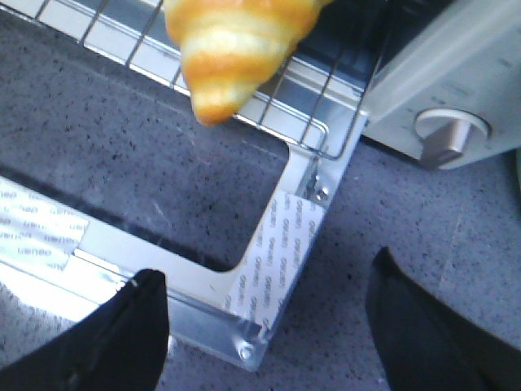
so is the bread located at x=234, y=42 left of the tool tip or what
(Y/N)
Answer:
Y.
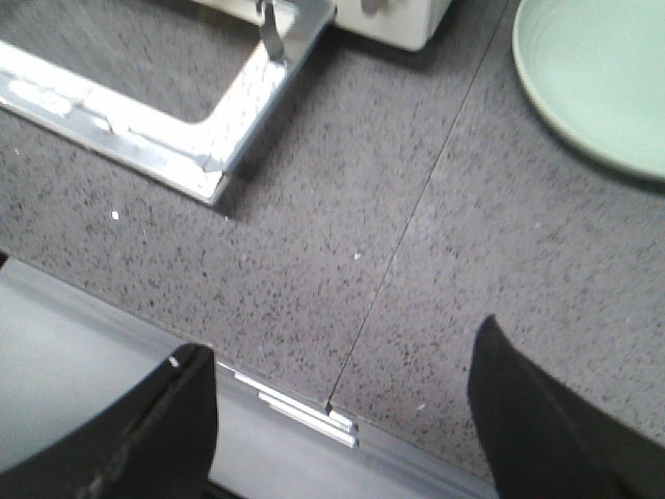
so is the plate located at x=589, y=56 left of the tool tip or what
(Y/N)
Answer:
N.
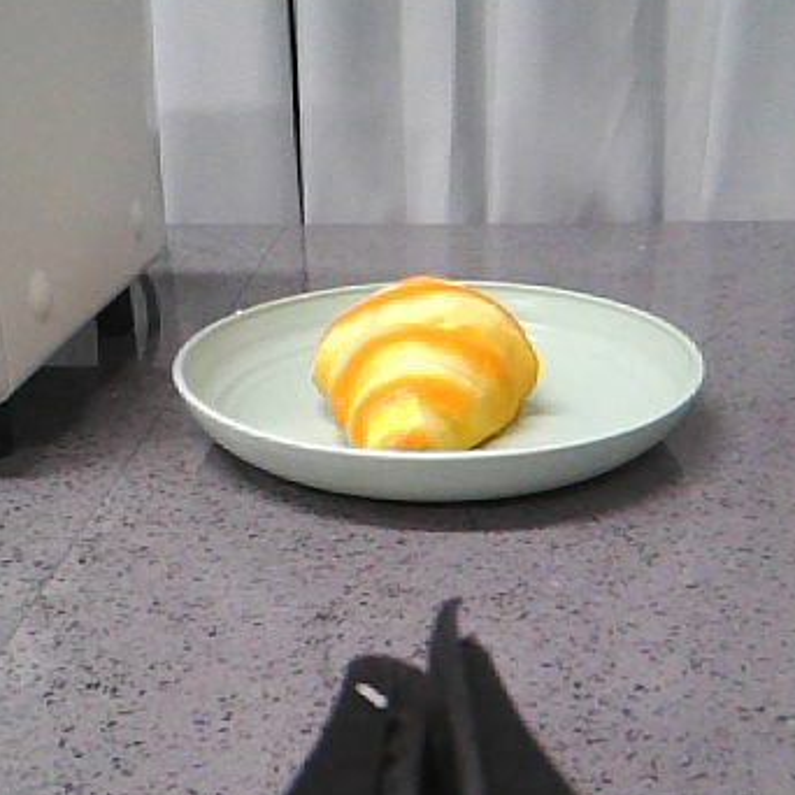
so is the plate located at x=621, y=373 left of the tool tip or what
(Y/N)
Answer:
N.
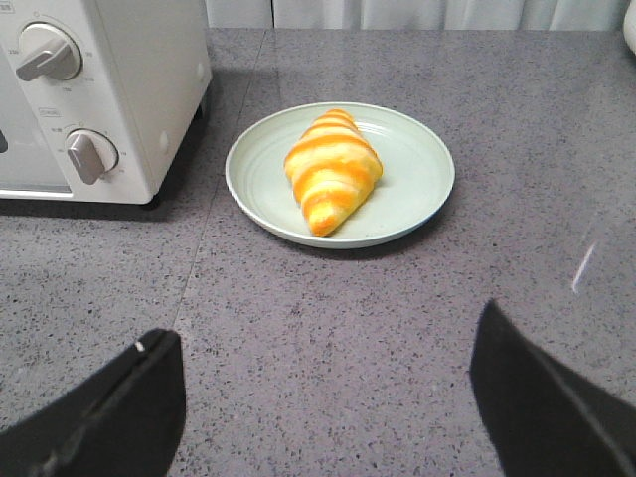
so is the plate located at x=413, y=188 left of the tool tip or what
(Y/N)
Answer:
N.
